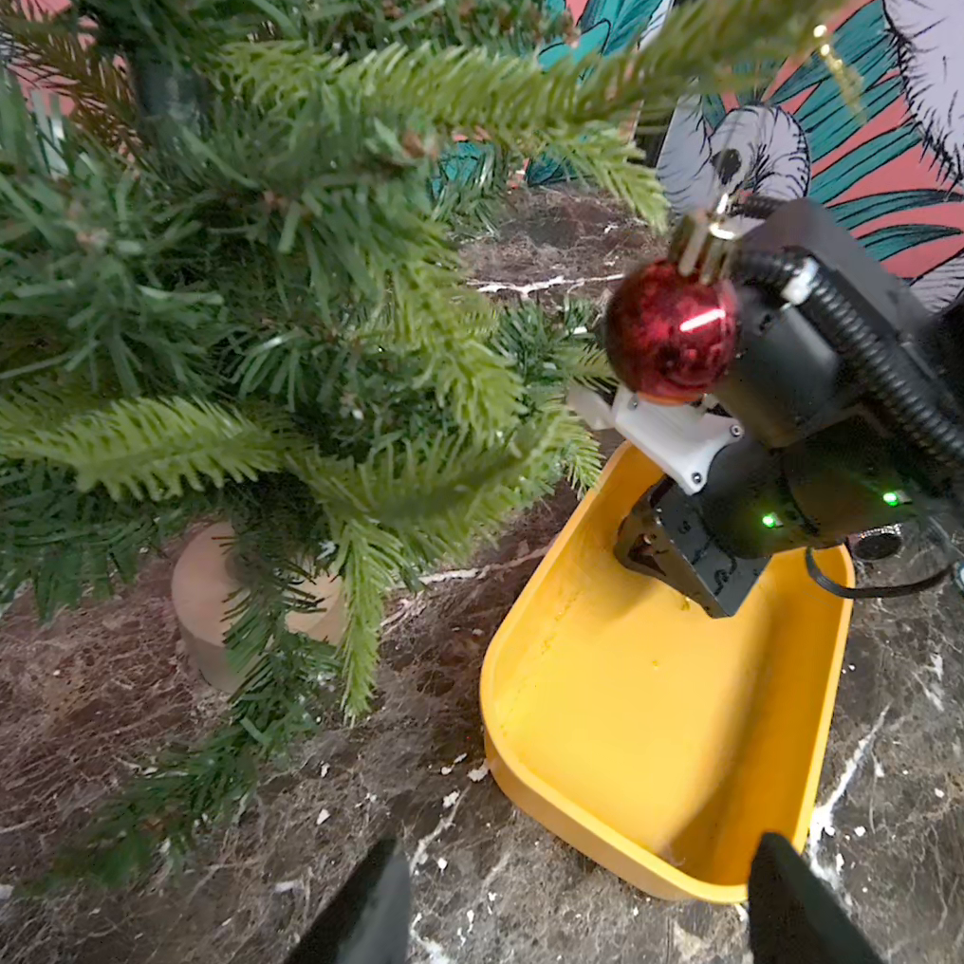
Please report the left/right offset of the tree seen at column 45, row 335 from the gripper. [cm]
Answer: 10.7 centimeters left
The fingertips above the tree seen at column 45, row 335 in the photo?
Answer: no
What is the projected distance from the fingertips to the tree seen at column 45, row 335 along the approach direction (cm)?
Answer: 6.7 centimeters
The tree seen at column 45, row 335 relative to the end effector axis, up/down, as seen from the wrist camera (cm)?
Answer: 5.9 centimeters up
